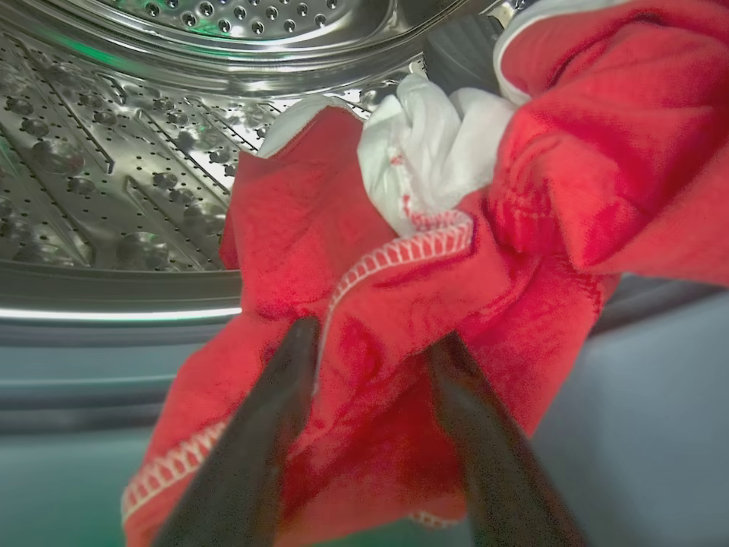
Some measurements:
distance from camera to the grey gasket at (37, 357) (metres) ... 0.112
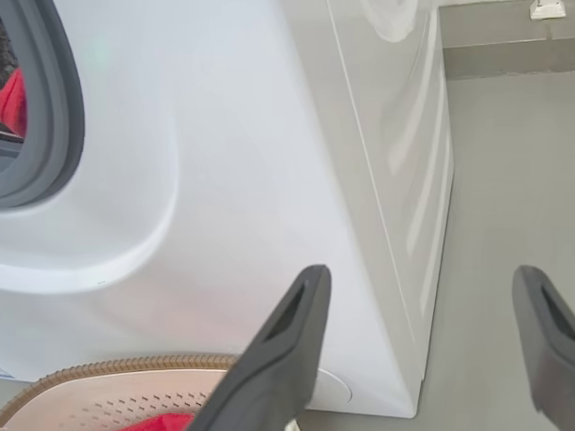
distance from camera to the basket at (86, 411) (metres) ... 0.481
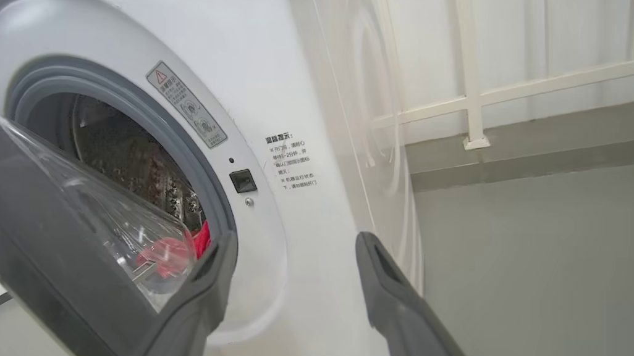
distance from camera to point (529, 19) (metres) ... 0.862
